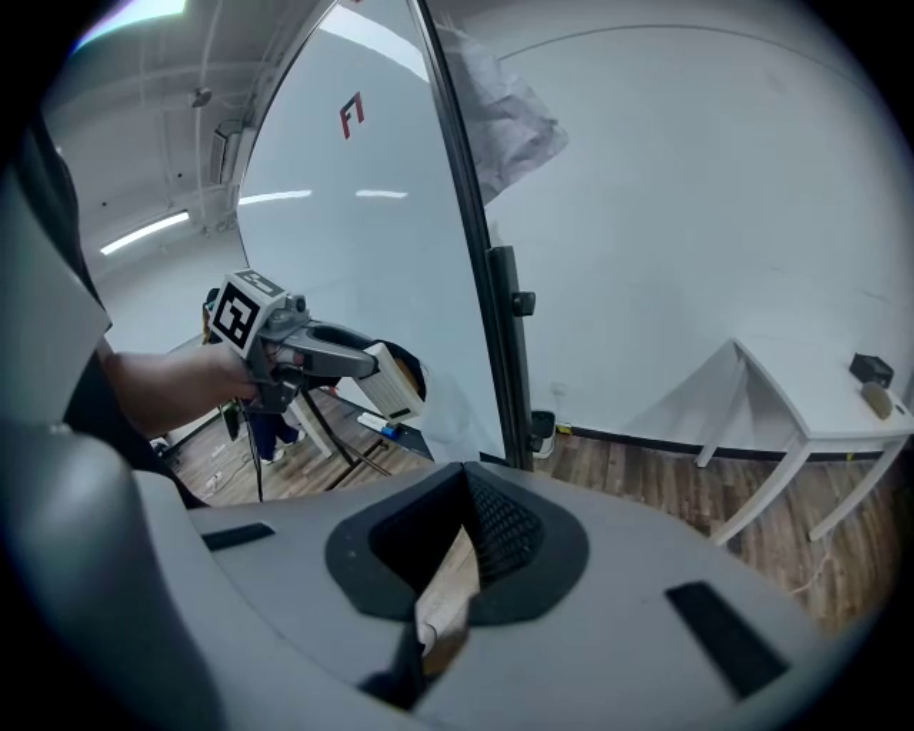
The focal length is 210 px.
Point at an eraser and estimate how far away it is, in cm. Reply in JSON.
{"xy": [389, 379], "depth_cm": 24.5}
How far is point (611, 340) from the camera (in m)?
0.933
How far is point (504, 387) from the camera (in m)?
0.263
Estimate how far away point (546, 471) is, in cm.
111.8
